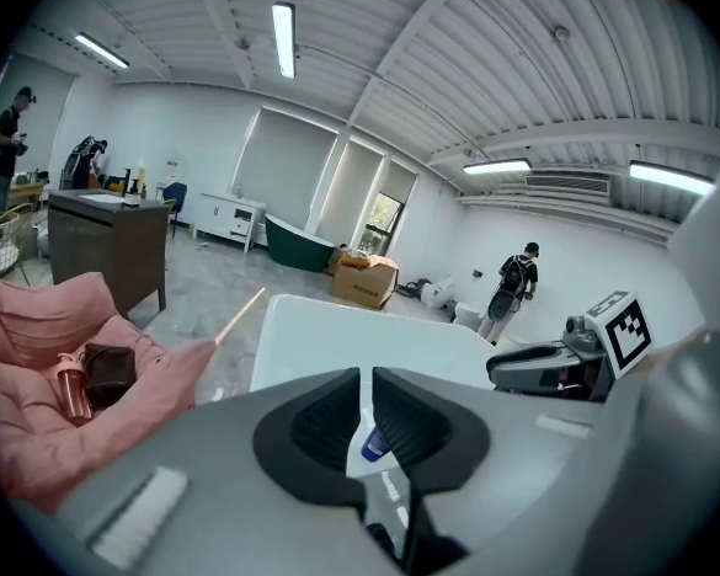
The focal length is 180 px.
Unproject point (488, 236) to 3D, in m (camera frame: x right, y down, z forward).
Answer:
(2.802, -1.103, 3.467)

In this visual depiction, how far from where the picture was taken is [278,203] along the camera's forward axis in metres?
3.130

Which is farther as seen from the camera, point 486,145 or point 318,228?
point 318,228

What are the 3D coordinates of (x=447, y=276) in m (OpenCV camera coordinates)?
(2.029, -0.262, 4.042)

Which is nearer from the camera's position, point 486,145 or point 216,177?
point 486,145

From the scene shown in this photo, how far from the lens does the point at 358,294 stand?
2549mm

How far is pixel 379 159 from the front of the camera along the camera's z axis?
3.315 metres

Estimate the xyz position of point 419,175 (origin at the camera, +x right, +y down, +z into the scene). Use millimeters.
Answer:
(1295, -2486, 3568)

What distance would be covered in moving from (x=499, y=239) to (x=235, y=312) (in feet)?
14.786

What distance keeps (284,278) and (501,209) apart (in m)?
4.446

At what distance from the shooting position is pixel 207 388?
0.776 metres

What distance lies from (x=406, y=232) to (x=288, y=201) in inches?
101.49

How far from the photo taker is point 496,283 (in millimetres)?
3145

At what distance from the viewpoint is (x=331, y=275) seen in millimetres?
3315

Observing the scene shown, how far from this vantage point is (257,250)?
3.096 meters

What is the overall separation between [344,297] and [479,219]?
12.069 feet

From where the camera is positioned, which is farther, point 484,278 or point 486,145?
point 484,278

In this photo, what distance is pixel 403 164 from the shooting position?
3.409m

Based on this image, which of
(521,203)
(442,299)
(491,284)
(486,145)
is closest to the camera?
(486,145)

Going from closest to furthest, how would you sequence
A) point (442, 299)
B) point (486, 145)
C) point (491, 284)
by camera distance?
1. point (486, 145)
2. point (491, 284)
3. point (442, 299)

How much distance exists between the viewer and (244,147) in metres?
2.487

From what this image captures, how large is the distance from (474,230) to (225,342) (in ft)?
15.833

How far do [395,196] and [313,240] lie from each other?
7.097 feet
